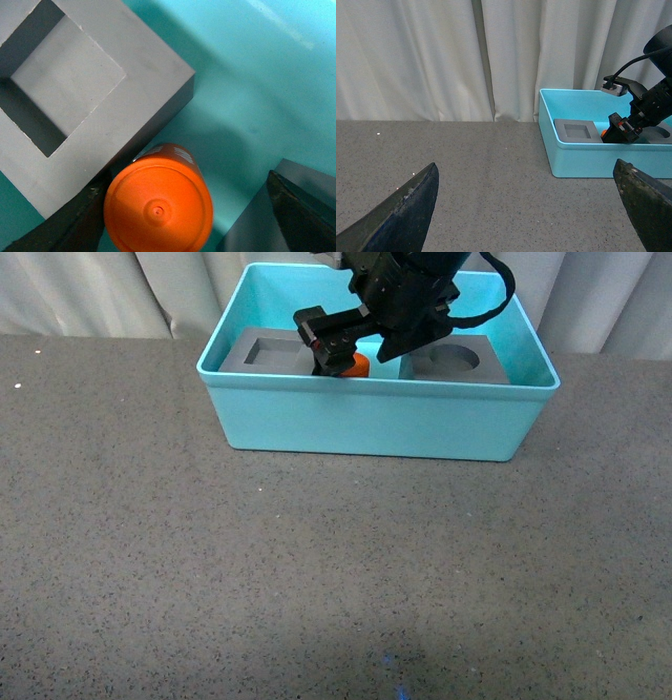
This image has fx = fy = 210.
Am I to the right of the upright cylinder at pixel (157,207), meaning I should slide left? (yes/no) Yes.
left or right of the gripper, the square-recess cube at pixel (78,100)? Pretty sure it's left.
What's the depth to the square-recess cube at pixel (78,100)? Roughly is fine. The camera is 10 centimetres from the square-recess cube at pixel (78,100).
